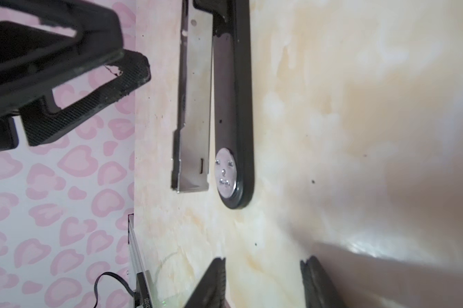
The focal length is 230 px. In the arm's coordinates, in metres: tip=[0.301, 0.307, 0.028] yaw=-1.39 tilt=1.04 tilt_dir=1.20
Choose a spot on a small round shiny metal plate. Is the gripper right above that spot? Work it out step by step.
Small round shiny metal plate: at (226, 172)
Spot straight below the gripper: (296, 256)
Gap right in the image ≈ -0.046 m
Gap up in the image ≈ 0.032 m
Image right, in the arm's axes = (cos(yaw), sin(yaw)) = (cos(-1.39), sin(-1.39)) = (0.180, -0.984)
Image up, in the arm's axes = (-sin(yaw), cos(yaw)) = (0.984, 0.180)
Move = gap right × image right + gap up × image up = -0.046 × (0.180, -0.984) + 0.032 × (0.984, 0.180) = (0.023, 0.051) m
Goal = tip + move = (0.301, 0.307) + (0.023, 0.051) = (0.324, 0.358) m
Distance to move = √(0.023² + 0.051²) = 0.056 m
Lined up (within 0.02 m)? 0.056 ≥ 0.02, so no
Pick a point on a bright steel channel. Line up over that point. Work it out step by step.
Bright steel channel: at (195, 92)
Spot straight below the gripper: (296, 256)
Gap right in the image ≈ -0.074 m
Gap up in the image ≈ 0.080 m
Image right, in the arm's axes = (cos(yaw), sin(yaw)) = (cos(-1.39), sin(-1.39)) = (0.180, -0.984)
Image up, in the arm's axes = (-sin(yaw), cos(yaw)) = (0.984, 0.180)
Move = gap right × image right + gap up × image up = -0.074 × (0.180, -0.984) + 0.080 × (0.984, 0.180) = (0.065, 0.087) m
Goal = tip + move = (0.301, 0.307) + (0.065, 0.087) = (0.366, 0.394) m
Distance to move = √(0.065² + 0.087²) = 0.109 m
Already lined up (within 0.02 m)? 0.109 ≥ 0.02, so no
